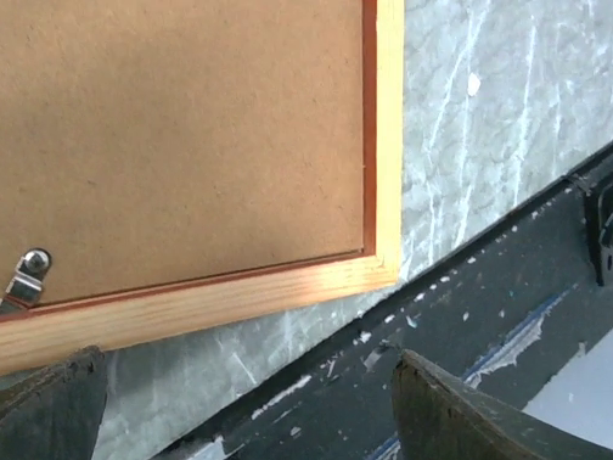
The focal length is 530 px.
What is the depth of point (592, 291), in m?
0.352
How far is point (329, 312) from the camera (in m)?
0.224
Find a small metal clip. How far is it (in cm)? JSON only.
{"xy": [21, 297], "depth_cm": 14.3}
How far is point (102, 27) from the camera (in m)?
0.142
